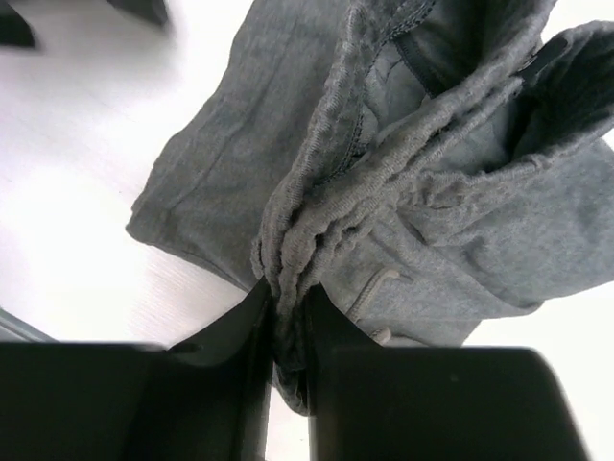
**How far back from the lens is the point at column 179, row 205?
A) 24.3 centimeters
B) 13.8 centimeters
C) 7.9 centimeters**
A) 24.3 centimeters

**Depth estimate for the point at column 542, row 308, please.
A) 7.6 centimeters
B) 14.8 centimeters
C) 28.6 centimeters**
C) 28.6 centimeters

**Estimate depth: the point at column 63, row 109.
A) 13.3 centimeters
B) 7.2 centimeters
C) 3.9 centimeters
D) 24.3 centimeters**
D) 24.3 centimeters

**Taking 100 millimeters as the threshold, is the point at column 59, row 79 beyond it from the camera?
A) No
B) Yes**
B) Yes

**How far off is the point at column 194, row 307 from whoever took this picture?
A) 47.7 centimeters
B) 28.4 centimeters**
B) 28.4 centimeters

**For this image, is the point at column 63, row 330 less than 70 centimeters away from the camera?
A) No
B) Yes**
B) Yes

